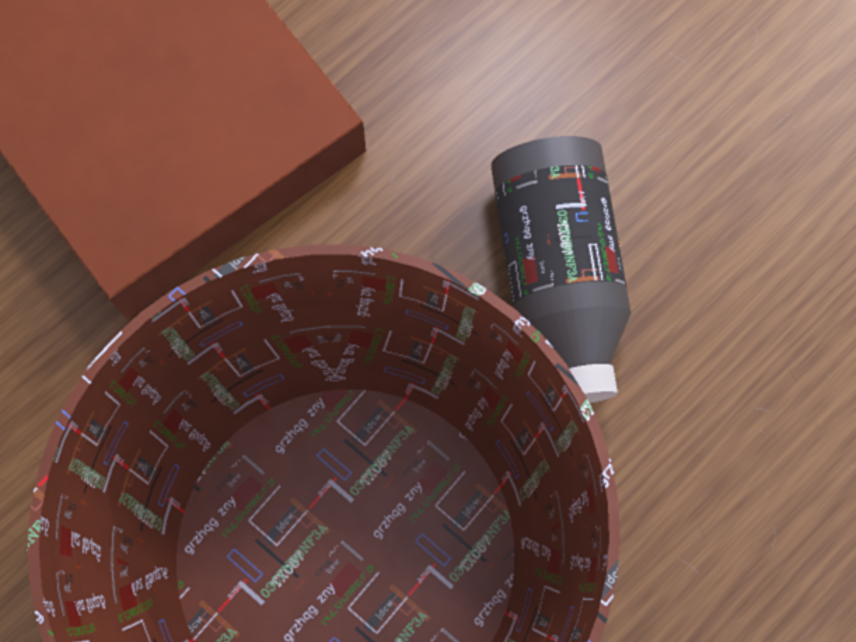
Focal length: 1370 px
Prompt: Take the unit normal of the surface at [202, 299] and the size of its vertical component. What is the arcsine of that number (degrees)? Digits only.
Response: 2

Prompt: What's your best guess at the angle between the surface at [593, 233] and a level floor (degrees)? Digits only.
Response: 27

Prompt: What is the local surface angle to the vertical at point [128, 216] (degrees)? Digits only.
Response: 90

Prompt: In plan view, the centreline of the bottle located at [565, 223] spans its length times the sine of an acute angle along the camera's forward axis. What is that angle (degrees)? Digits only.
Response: 82

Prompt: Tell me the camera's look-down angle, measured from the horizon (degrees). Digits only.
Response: 76

